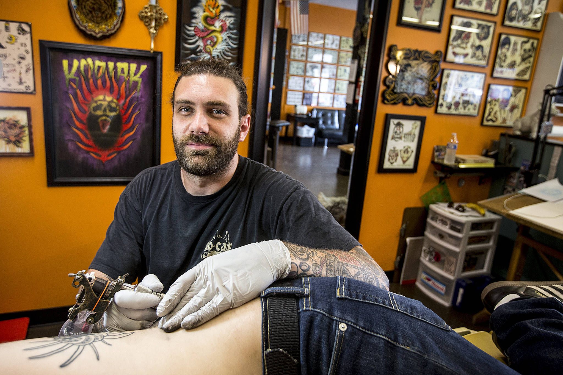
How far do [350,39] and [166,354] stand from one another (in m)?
8.84

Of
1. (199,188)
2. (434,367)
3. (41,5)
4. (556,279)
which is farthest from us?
(556,279)

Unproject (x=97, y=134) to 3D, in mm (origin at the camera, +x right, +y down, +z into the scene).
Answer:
(-1131, -324, 2137)

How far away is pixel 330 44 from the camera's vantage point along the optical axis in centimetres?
825

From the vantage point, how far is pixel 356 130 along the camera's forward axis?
2711 millimetres

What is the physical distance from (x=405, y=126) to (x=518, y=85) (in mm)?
1214

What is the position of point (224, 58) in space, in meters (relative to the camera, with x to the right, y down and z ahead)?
(-0.37, -0.83, 2.24)

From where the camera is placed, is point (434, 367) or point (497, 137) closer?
point (434, 367)

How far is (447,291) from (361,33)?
2465 millimetres

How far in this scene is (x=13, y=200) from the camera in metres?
2.07

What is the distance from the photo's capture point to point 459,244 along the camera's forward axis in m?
2.72

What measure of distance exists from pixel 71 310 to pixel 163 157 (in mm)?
1553

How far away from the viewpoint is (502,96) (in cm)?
307

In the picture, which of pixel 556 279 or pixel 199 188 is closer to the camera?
pixel 199 188

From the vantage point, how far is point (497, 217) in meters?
2.81

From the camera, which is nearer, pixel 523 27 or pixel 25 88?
pixel 25 88

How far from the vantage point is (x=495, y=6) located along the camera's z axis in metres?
2.80

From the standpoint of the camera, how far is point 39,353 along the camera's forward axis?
65 cm

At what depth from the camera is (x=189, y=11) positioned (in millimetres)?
2107

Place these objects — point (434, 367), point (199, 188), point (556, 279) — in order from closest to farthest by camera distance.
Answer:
1. point (434, 367)
2. point (199, 188)
3. point (556, 279)

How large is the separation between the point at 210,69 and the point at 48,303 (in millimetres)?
2004

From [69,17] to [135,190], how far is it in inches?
48.6

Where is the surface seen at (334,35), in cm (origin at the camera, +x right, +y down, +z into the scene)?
(124, -358, 820)
